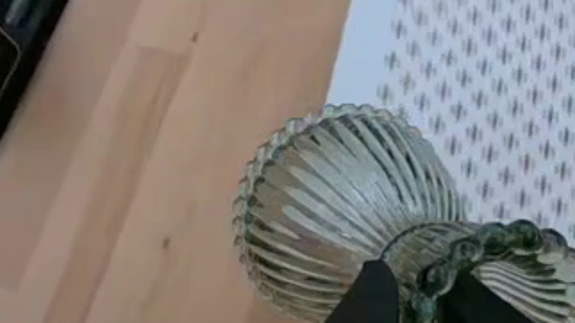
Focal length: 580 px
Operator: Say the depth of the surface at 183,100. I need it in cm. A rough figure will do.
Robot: 41 cm
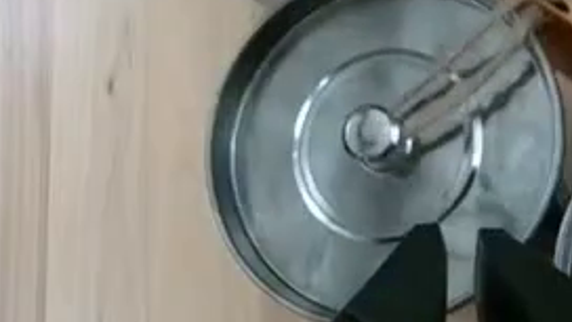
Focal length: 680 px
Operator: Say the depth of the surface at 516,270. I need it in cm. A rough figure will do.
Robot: 8 cm
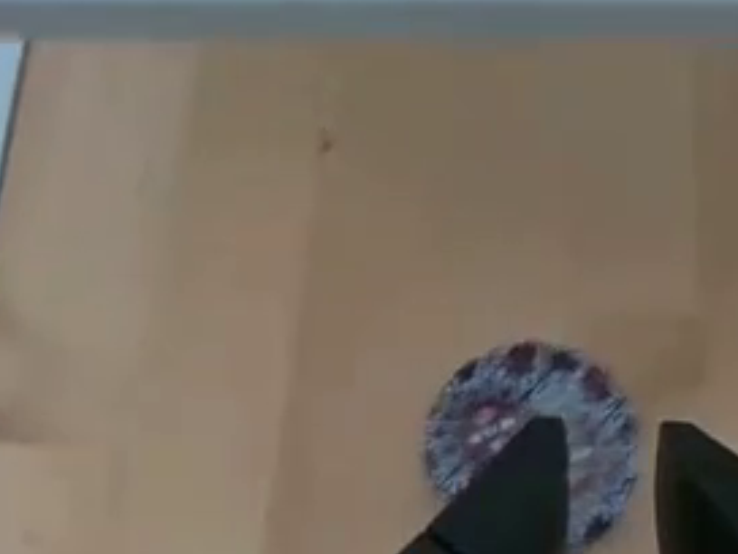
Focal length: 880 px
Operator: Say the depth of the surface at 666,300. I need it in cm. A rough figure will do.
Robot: 29 cm
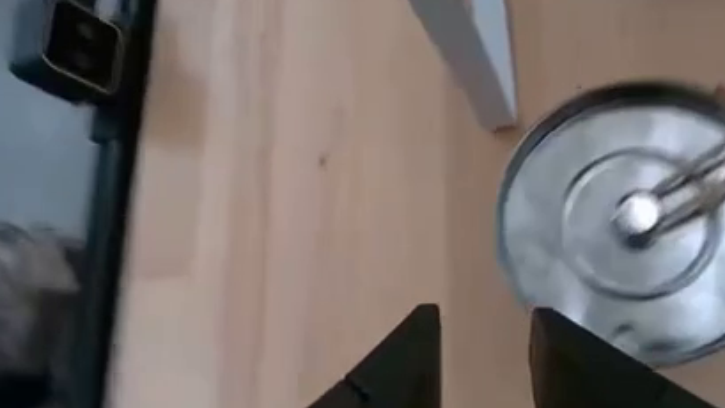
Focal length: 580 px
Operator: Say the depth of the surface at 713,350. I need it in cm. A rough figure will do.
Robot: 12 cm
